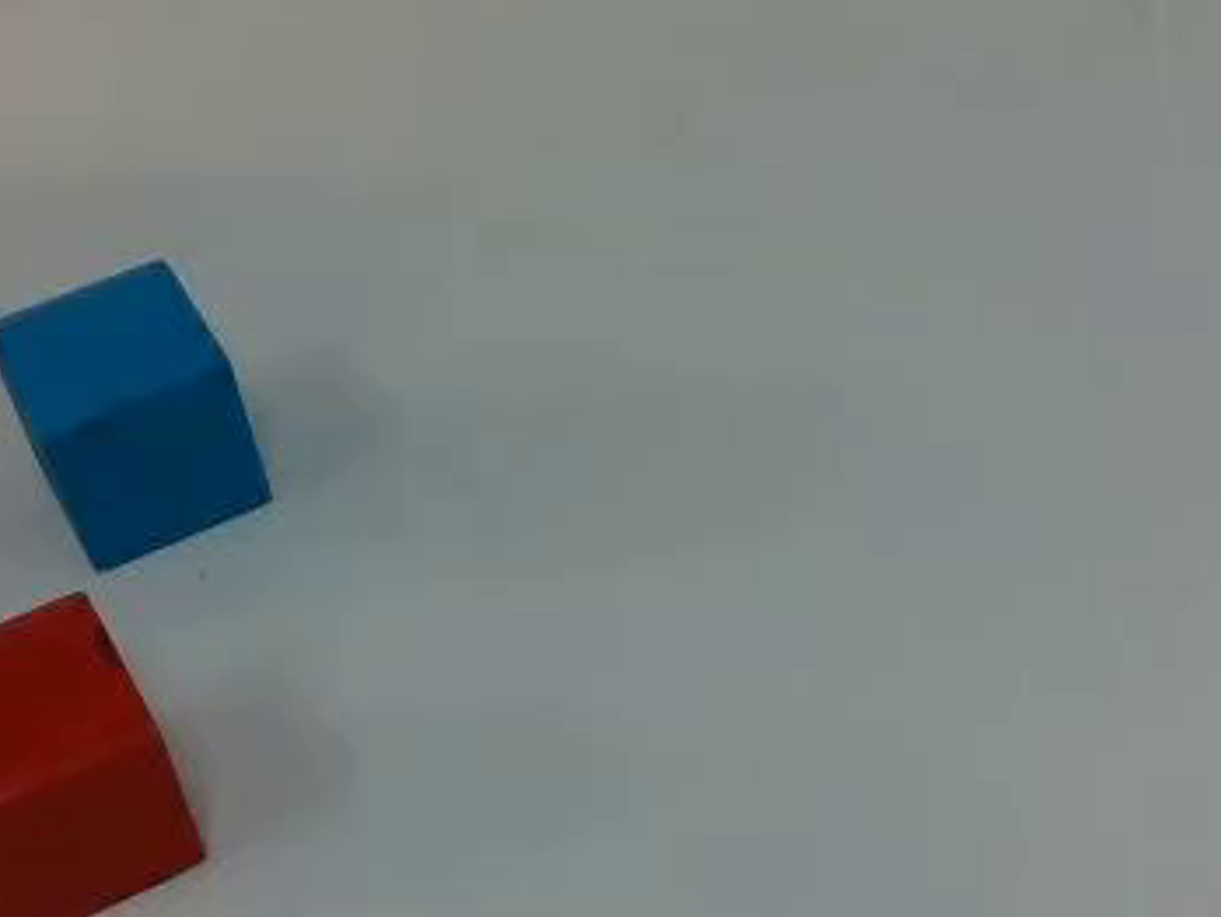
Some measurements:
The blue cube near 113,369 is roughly 5 cm across.
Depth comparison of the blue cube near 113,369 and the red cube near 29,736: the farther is the blue cube.
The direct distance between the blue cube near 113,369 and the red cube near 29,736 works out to 12 cm.
